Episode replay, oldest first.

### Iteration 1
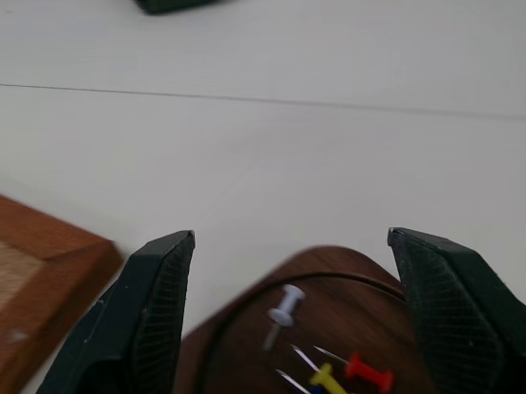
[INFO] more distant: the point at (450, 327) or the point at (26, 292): the point at (26, 292)
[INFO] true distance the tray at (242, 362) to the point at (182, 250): 6.7 centimeters

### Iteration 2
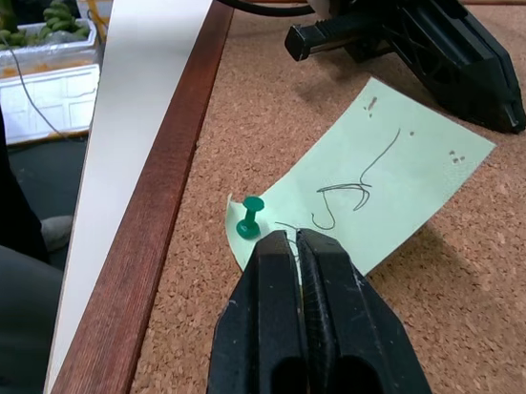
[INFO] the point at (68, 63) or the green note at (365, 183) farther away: the point at (68, 63)
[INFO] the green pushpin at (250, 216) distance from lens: 11.7 centimeters
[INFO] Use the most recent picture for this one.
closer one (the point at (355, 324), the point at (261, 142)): the point at (355, 324)
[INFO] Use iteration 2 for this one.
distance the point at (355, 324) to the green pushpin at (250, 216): 5.9 centimeters

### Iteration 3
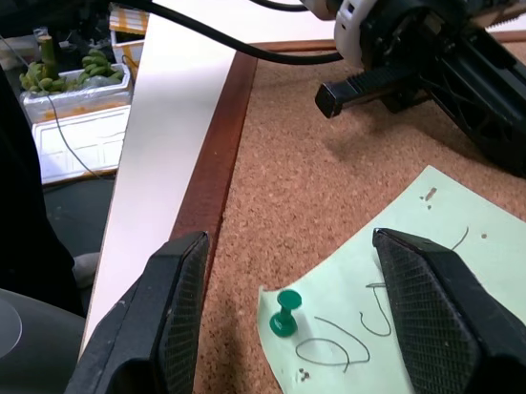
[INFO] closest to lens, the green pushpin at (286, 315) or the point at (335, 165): the green pushpin at (286, 315)
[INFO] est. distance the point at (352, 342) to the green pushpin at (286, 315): 1.9 centimeters
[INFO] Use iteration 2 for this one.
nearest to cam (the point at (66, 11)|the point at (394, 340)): the point at (394, 340)
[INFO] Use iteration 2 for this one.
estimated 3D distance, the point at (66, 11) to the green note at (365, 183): 186.1 centimeters
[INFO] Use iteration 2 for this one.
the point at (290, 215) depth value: 12.7 centimeters
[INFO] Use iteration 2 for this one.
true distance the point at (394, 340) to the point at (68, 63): 175.2 centimeters
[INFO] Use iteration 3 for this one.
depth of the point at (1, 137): 54.4 centimeters
